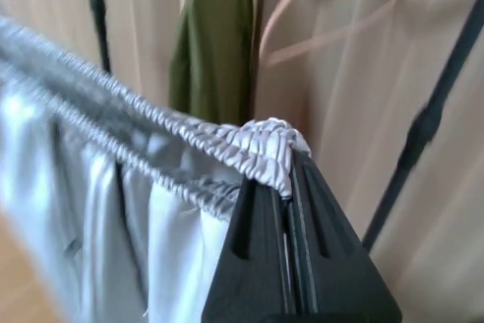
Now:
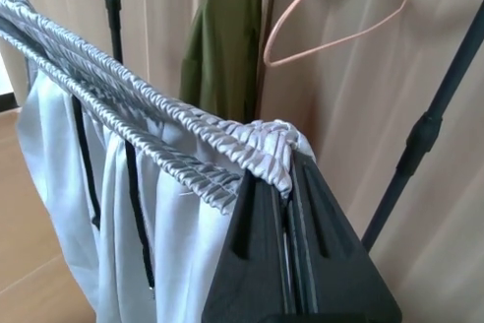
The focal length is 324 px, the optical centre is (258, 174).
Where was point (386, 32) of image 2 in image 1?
[379, 25]
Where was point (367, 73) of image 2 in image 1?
[361, 67]
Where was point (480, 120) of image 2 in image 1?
[476, 111]
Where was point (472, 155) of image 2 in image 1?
[469, 146]
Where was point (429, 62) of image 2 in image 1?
[423, 54]
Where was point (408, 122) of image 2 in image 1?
[404, 116]
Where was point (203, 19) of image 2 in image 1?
[189, 18]
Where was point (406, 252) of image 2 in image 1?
[406, 246]
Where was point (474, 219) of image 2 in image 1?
[473, 210]
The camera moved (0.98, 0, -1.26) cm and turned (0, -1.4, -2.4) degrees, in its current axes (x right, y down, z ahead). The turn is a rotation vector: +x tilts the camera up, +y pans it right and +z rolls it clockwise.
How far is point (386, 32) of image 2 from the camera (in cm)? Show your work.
In image 1: (379, 25)
Lens distortion: small
Without the rotation = (379, 25) rotated by (0, 1.4, 2.4) degrees = (394, 29)
Shift in x = 394 − 386 = 8 px, too small to triangulate
Estimated depth ≈ 57.8 cm
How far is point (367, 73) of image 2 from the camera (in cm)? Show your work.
In image 1: (361, 67)
Lens distortion: small
Without the rotation = (361, 67) rotated by (0, 1.4, 2.4) degrees = (374, 71)
Shift in x = 374 − 367 = 7 px, too small to triangulate
Estimated depth ≈ 63.0 cm
